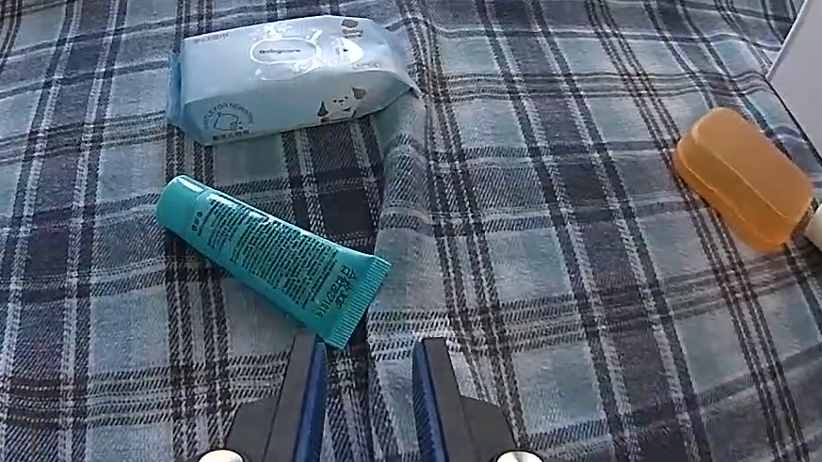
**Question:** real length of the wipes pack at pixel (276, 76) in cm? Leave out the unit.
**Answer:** 8.4

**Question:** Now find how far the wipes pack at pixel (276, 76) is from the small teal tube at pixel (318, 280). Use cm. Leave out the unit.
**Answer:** 7.4

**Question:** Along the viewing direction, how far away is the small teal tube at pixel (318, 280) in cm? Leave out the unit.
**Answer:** 16.0

